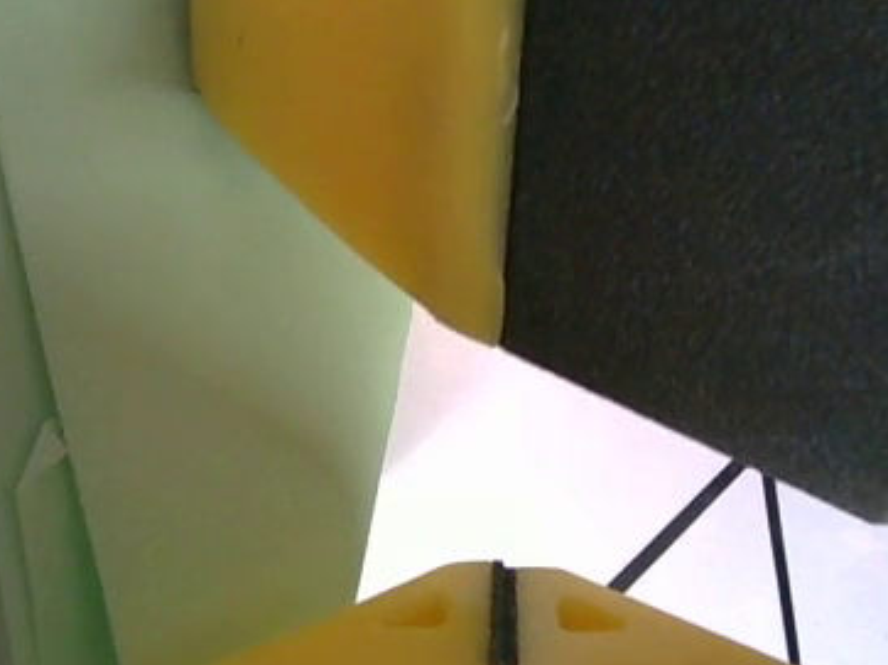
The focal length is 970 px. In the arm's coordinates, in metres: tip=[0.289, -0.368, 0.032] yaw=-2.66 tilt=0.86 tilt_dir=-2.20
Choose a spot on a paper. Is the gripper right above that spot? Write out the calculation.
Paper: at (175, 303)
Spot straight below the gripper: (358, 545)
Gap right in the image ≈ -0.020 m
Gap up in the image ≈ 0.030 m
Image right, in the arm's axes = (cos(yaw), sin(yaw)) = (cos(-2.66), sin(-2.66)) = (-0.886, -0.463)
Image up, in the arm's axes = (-sin(yaw), cos(yaw)) = (0.463, -0.886)
Move = gap right × image right + gap up × image up = -0.020 × (-0.886, -0.463) + 0.030 × (0.463, -0.886) = (0.032, -0.017) m
Target = tip + move = (0.289, -0.368) + (0.032, -0.017) = (0.321, -0.385) m
Distance to move = √(0.032² + (-0.017)²) = 0.036 m
Lined up (within 0.02 m)? 0.036 ≥ 0.02, so no
